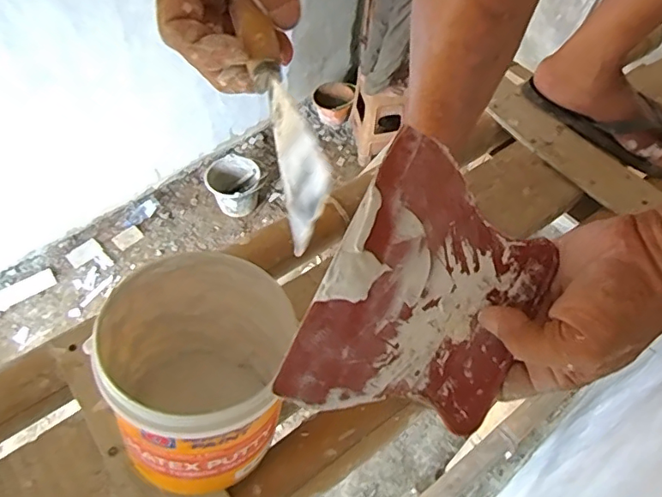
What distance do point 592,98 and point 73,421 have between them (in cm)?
76.2

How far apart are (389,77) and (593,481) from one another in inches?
84.29

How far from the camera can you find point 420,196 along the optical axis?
31.0 cm

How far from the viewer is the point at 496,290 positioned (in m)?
0.325

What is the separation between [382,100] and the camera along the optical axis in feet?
9.355

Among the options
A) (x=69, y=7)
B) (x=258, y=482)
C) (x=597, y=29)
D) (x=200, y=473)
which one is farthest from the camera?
(x=69, y=7)

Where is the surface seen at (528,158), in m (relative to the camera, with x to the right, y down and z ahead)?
(0.286, -0.130, 0.762)

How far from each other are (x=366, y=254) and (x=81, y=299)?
107.17 inches

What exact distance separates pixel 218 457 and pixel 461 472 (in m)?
0.807

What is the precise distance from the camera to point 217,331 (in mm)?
536

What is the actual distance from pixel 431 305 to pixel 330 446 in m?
0.257

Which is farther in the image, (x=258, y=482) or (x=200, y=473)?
(x=258, y=482)

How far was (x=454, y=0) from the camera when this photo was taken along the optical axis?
0.386 meters

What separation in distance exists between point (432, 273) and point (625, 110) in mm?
584

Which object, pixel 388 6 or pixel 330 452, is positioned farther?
pixel 388 6

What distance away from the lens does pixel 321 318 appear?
0.997 feet

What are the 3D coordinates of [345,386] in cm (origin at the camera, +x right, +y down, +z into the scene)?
(0.8, 8.1, 30.8)

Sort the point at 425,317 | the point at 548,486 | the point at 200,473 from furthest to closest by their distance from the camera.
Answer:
the point at 548,486 → the point at 200,473 → the point at 425,317

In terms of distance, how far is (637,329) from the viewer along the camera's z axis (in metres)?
0.270

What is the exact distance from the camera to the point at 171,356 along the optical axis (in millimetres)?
536

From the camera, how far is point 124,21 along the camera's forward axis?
7.230 ft

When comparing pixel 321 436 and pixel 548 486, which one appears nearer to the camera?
pixel 321 436

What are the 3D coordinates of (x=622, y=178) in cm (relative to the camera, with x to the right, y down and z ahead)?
(39.9, -9.5, 71.9)
